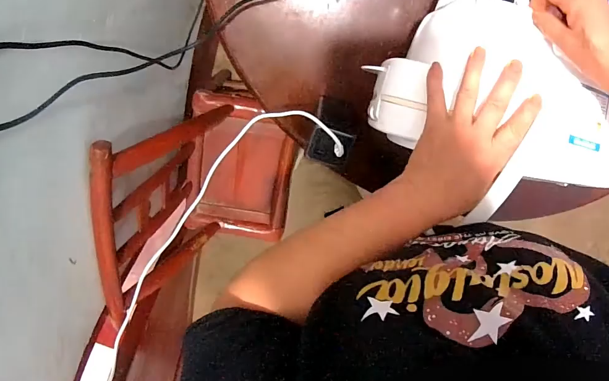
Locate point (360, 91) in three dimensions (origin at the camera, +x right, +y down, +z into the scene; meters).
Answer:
(0.082, -0.153, 0.572)

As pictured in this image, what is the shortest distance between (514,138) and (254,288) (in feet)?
0.866

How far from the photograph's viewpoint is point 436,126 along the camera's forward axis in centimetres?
32.2

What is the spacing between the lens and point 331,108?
1.921ft

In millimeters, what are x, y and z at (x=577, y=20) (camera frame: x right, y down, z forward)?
(214, -147, 231)

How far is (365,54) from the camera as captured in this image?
0.541 m

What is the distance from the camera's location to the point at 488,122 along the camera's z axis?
301 mm

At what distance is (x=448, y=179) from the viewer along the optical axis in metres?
0.314

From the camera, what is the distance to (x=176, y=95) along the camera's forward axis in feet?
2.890

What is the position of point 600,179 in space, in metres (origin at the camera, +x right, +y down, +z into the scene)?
(0.321, -0.013, 0.324)

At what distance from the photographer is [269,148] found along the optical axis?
37.35 inches

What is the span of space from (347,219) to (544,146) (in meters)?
0.200

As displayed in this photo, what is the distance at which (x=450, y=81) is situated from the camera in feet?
1.069

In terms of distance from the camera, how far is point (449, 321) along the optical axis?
8.84 inches
